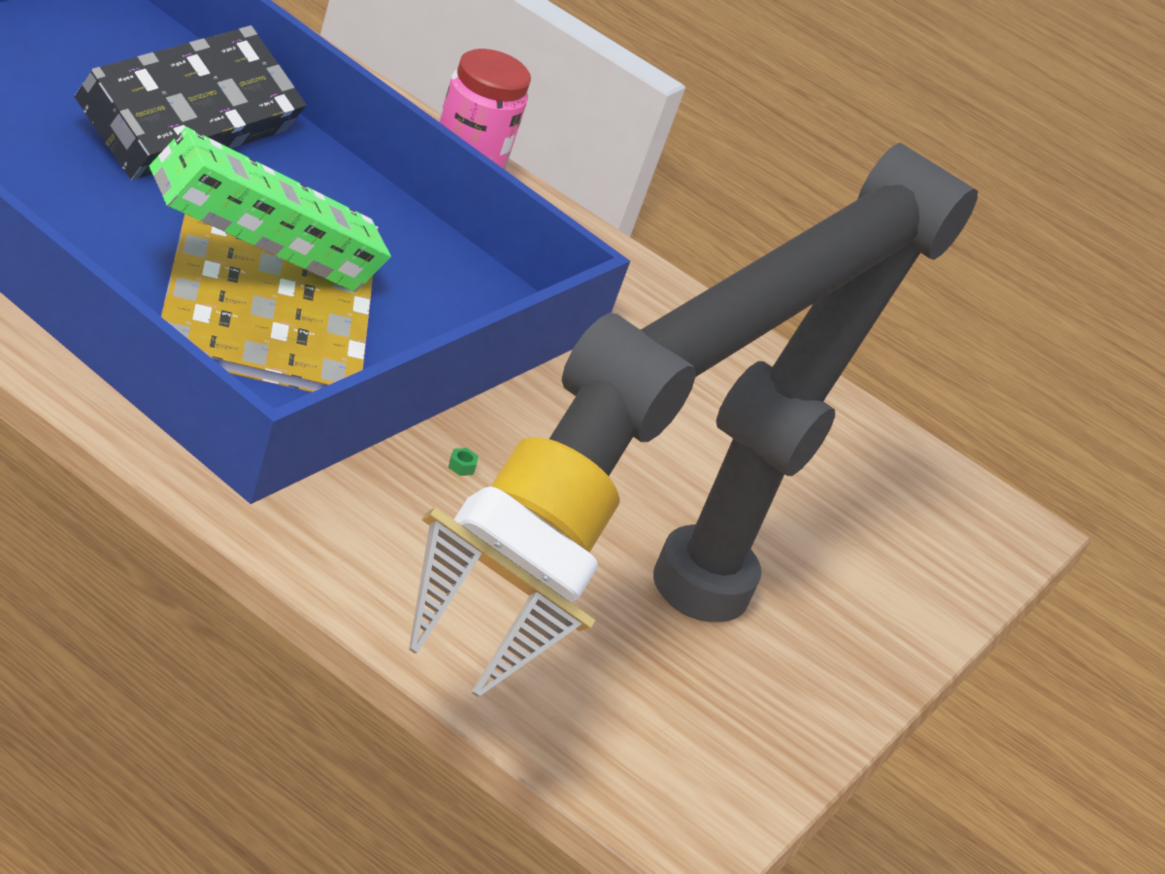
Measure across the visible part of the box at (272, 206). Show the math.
Real size ≈ 5.8 cm
Opposite edges: (253, 245), (287, 177)
Apparent size = √((287 − 253)² + (245 − 177)²) = 76 px
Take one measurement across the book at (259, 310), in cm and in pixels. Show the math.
Real size ≈ 15.4 cm
Opposite edges: (168, 280), (364, 345)
Apparent size = √((364 − 168)² + (345 − 280)²) = 206 px
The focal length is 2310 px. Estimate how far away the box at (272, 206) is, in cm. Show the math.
Distance = focal length × real size / apparent size = 2310 × 5.8 / 76 = 176.3 cm
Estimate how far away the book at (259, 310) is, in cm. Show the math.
Distance = focal length × real size / apparent size = 2310 × 15.4 / 206 = 172.7 cm
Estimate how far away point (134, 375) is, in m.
1.62
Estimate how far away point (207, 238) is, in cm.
179.5
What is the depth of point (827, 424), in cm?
156.6
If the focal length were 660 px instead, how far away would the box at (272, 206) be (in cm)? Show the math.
Distance = focal length × real size / apparent size = 660 × 5.8 / 76 = 50.4 cm
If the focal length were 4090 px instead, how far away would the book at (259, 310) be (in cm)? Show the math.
Distance = focal length × real size / apparent size = 4090 × 15.4 / 206 = 305.8 cm
